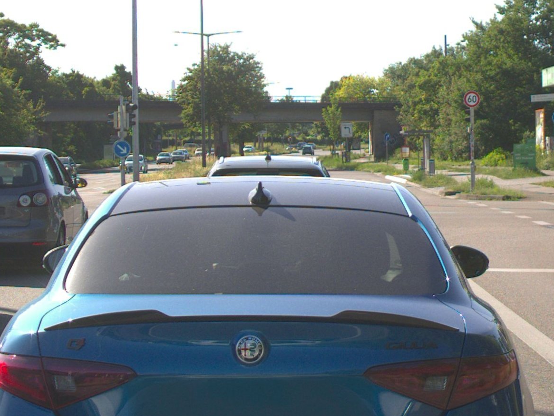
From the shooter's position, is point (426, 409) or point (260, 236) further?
point (260, 236)

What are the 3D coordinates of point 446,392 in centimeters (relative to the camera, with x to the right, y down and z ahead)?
(49, 53, 470)

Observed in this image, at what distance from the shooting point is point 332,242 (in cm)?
526

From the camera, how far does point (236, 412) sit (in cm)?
472

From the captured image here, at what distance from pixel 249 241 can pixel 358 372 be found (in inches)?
25.6

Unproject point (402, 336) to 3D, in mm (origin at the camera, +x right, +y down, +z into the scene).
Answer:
(359, 363, 4653)

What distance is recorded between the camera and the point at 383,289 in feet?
16.6

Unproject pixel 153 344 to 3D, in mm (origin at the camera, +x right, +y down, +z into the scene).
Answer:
(-354, 390, 4705)

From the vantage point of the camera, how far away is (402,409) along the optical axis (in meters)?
4.70

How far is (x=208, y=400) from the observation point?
469cm

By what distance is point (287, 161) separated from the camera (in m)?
16.2

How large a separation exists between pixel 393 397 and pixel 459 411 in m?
0.28

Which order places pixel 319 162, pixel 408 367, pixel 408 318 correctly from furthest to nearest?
1. pixel 319 162
2. pixel 408 318
3. pixel 408 367

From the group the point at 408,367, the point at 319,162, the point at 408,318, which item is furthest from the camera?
the point at 319,162

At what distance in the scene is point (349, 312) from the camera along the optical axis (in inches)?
194

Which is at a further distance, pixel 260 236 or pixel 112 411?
pixel 260 236

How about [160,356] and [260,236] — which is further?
[260,236]

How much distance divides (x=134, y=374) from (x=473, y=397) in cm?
99

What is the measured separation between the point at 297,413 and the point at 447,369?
452 mm

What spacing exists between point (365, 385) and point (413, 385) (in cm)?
16

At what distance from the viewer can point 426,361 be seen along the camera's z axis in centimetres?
471

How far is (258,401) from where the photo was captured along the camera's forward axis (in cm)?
471

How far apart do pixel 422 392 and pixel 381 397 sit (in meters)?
0.20
